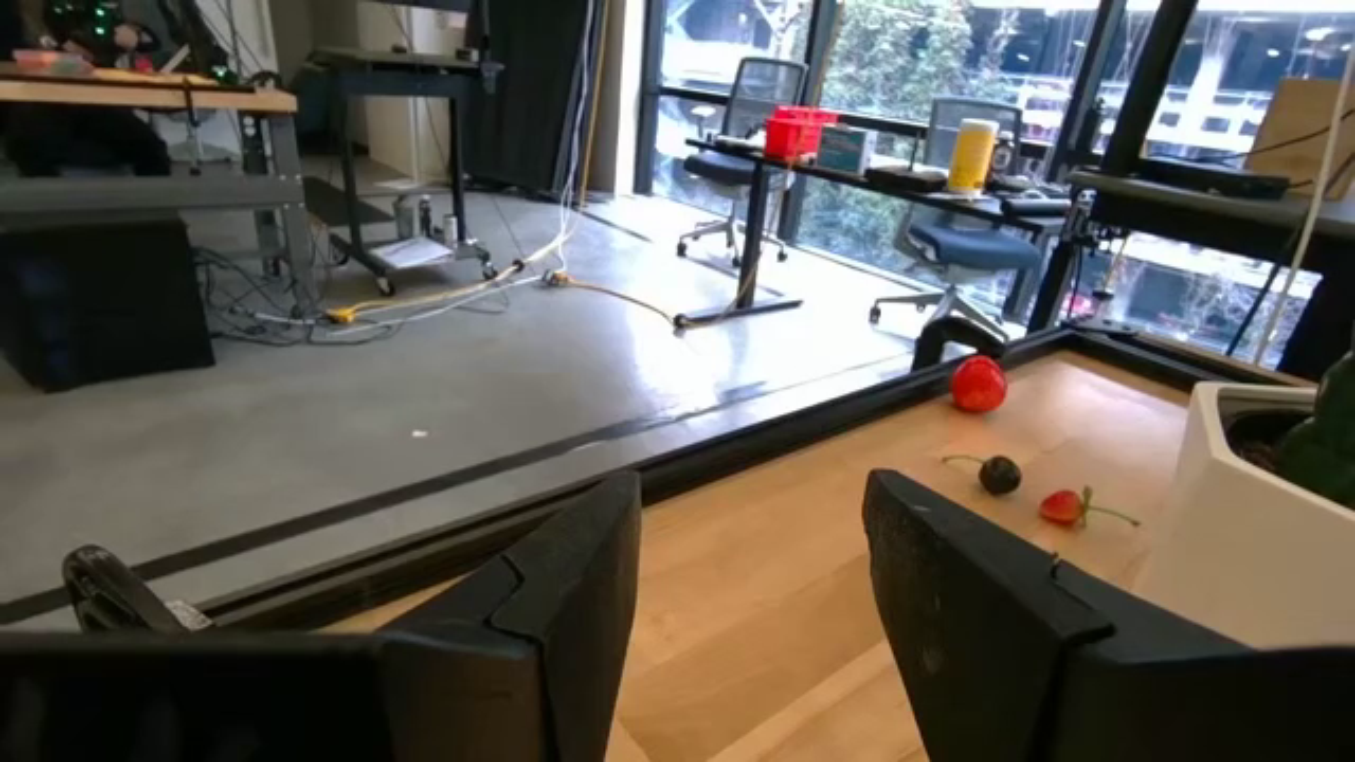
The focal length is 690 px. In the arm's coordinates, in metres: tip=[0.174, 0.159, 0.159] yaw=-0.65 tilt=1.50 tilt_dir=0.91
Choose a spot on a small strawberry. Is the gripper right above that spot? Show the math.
Small strawberry: at (1063, 504)
Where the gripper would land: below the picture
Error right in the picture ≈ 0.250 m
Error up in the picture ≈ 0.273 m
Picture right, in the arm's axes = (cos(yaw), sin(yaw)) = (cos(-0.65), sin(-0.65)) = (0.796, -0.605)
Picture up, in the arm's axes = (-sin(yaw), cos(yaw)) = (0.605, 0.796)
Move = error right × picture right + error up × picture up = 0.250 × (0.796, -0.605) + 0.273 × (0.605, 0.796) = (0.364, 0.066) m
Target = tip + move = (0.174, 0.159) + (0.364, 0.066) = (0.538, 0.225) m
Distance to move = √(0.364² + 0.066²) = 0.370 m
Lined up (within 0.02 m)? 0.370 ≥ 0.02, so no
